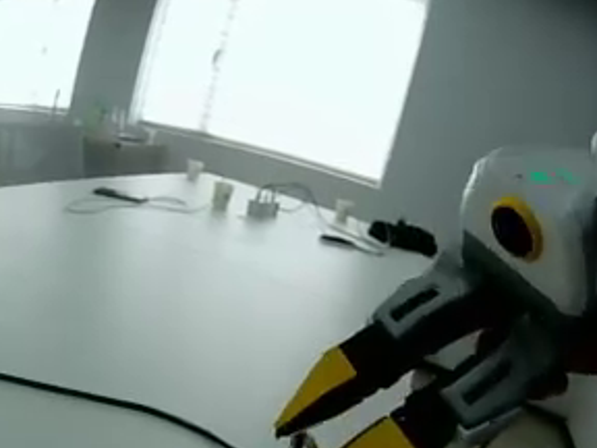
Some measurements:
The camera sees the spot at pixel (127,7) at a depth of 299 cm.
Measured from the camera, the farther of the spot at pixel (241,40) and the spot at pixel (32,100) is the spot at pixel (32,100).
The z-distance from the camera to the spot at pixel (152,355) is 50 cm.
